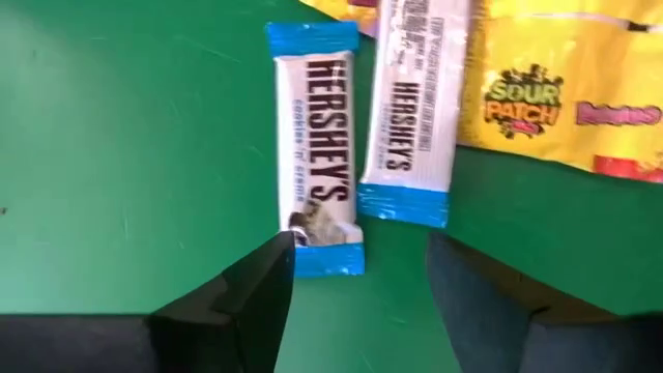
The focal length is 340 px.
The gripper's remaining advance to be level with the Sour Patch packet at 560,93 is 0.9 in.
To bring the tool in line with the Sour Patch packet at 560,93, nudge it right.
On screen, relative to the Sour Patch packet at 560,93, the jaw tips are lower.
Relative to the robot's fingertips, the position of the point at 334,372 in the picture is lower.
